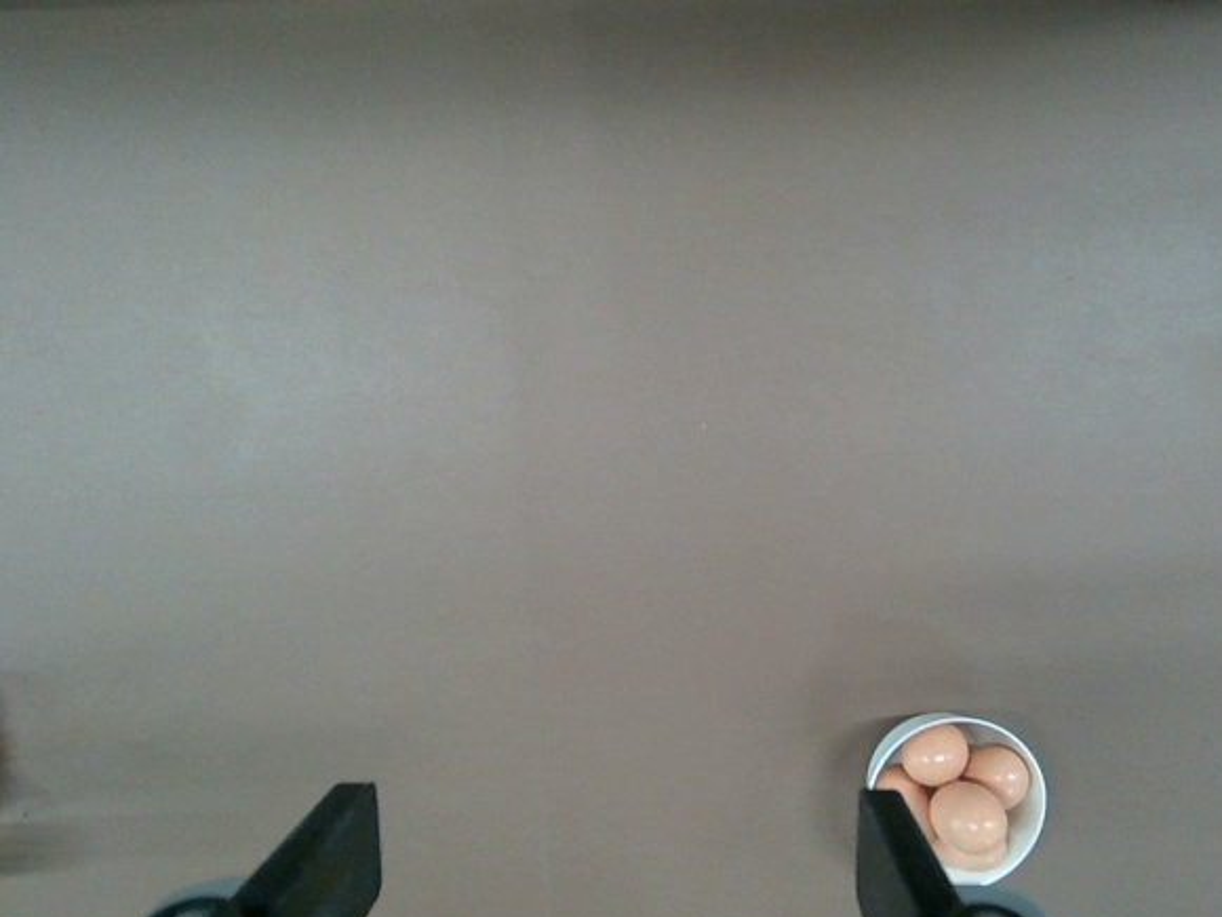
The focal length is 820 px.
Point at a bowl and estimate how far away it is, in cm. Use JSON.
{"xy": [1027, 816], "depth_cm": 53.9}
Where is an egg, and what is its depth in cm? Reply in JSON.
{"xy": [934, 757], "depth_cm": 52.4}
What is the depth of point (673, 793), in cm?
57.0
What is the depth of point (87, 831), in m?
0.571
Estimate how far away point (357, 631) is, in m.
0.560
